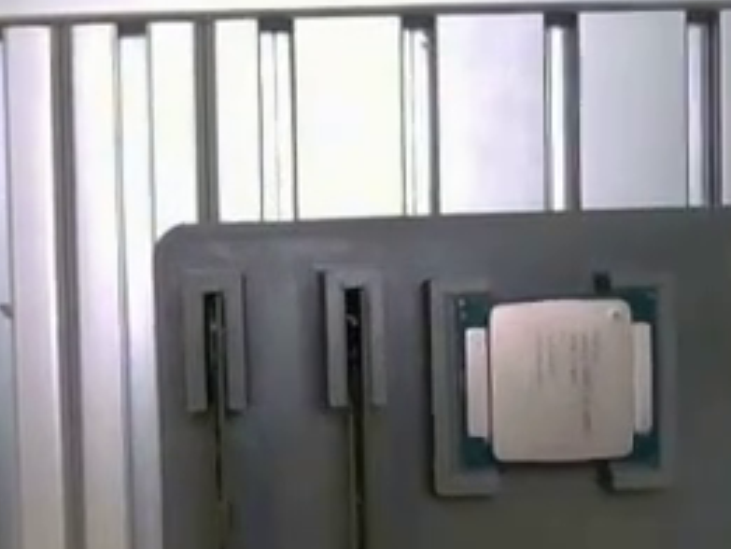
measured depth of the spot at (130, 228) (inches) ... 12.1
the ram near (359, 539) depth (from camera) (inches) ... 11.7
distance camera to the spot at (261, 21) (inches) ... 12.4
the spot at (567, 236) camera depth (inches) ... 12.3
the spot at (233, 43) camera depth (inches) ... 12.3
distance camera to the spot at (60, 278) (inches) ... 12.0
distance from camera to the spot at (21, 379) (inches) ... 11.8
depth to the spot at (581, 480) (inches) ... 12.1
